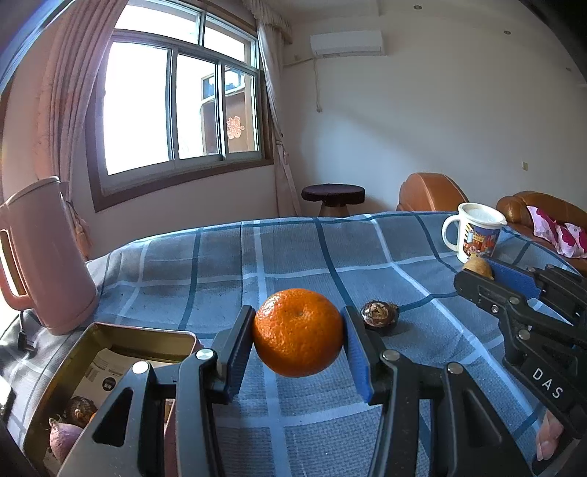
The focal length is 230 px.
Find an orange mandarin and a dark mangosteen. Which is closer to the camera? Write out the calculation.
Orange mandarin: at (298, 332), depth ~ 9.5 cm
Dark mangosteen: at (379, 317), depth ~ 20.9 cm
Depths: 9.5 < 20.9
Closer: orange mandarin
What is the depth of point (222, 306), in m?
0.274
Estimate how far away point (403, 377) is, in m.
0.063
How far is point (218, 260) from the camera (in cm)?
33.5
